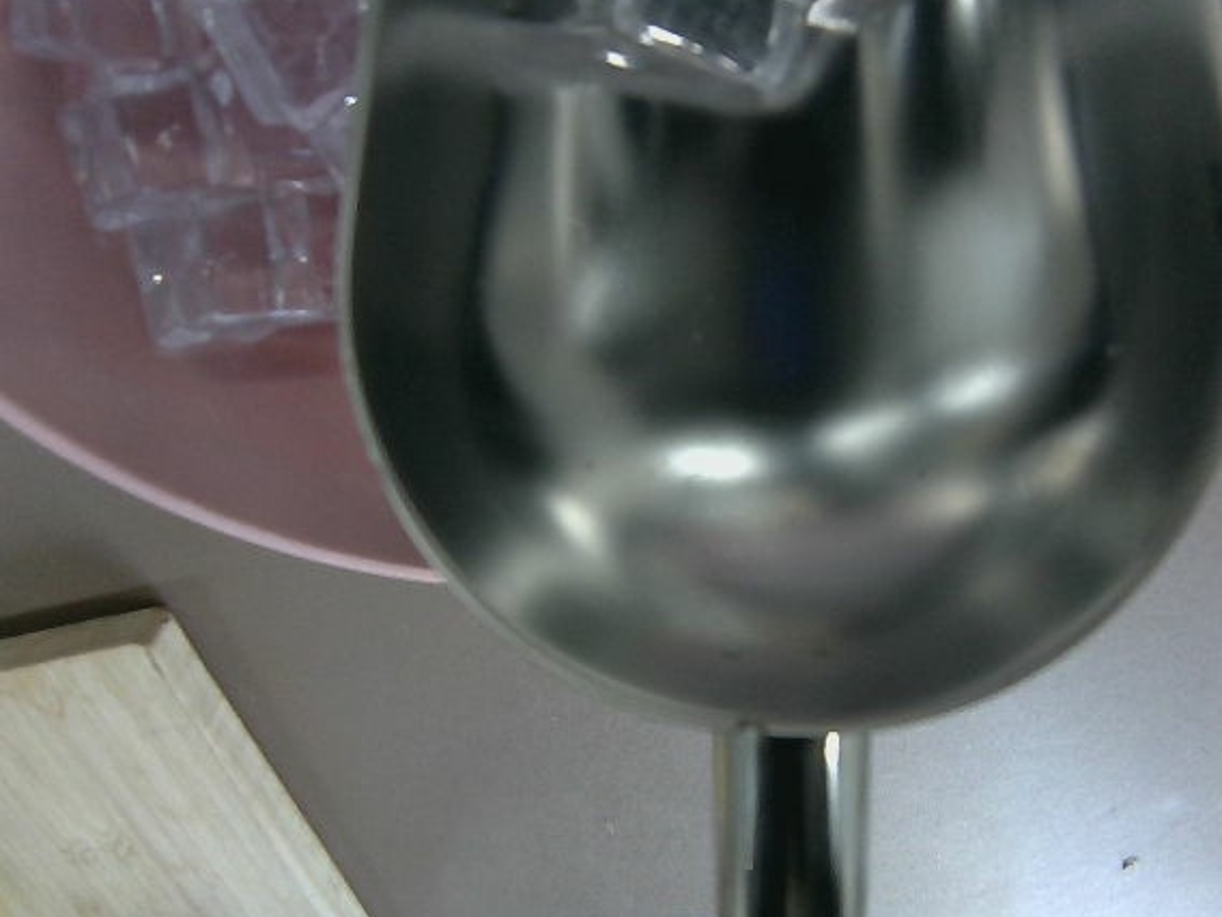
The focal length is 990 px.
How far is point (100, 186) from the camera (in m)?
0.158
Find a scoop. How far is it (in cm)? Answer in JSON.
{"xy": [797, 416], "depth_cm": 12.8}
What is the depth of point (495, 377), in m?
0.123
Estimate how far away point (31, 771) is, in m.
0.281
